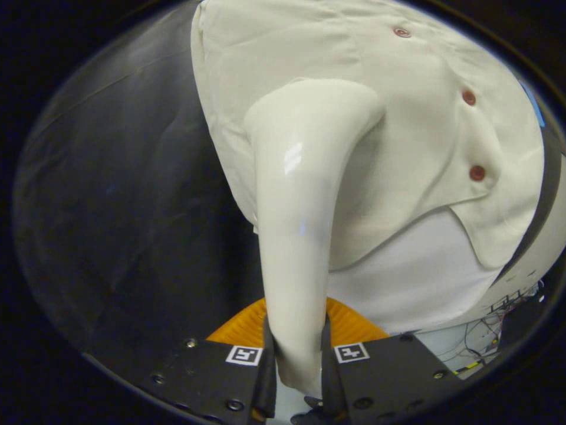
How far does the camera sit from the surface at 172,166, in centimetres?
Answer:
That's 29.0 cm.
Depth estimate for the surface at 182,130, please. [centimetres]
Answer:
Maybe 28.3 cm.
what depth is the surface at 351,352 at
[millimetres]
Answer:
That's 55 mm.
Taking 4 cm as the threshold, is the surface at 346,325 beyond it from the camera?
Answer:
yes
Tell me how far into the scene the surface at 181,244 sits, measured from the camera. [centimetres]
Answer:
29.5 cm from the camera.
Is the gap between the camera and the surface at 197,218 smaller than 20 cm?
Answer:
no
